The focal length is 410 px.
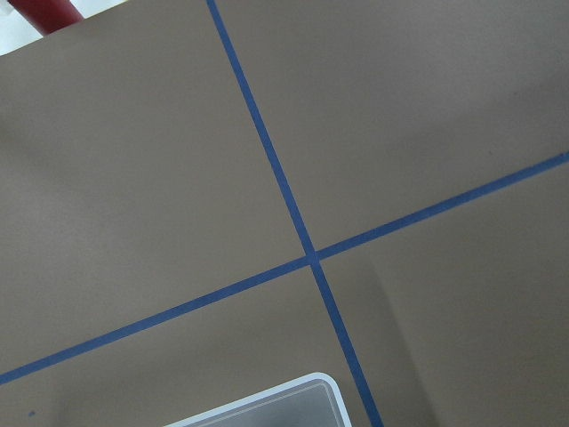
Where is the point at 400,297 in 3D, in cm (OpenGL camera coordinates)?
(10.8, -7.6, -38.7)

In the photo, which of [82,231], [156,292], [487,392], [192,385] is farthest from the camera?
[82,231]

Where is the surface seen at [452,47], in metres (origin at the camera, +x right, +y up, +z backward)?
(0.182, 0.183, -0.449)

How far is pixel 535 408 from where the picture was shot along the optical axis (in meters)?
0.348

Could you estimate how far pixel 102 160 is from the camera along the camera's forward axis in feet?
1.549

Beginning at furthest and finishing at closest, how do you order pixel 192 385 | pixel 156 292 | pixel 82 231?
pixel 82 231 > pixel 156 292 > pixel 192 385

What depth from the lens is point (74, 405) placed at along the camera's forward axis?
402 mm

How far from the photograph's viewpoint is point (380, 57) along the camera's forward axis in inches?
18.03

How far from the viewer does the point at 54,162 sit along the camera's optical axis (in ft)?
1.577

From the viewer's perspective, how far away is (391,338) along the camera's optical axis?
37.9cm

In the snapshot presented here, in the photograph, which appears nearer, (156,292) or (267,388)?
(267,388)

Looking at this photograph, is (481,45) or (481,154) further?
(481,45)

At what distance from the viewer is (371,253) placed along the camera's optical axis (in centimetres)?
40.2

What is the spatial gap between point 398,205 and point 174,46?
1.071 ft

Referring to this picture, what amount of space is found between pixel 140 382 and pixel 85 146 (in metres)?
0.272

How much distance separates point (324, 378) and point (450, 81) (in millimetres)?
334

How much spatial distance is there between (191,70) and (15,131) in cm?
22.8

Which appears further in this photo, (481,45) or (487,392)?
(481,45)

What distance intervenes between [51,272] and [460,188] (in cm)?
43.4

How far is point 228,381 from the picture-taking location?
38.9cm

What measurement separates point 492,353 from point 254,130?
31.9 centimetres

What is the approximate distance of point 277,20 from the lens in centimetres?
49.1

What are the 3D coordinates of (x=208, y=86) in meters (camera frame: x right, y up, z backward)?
(-0.089, 0.150, -0.479)
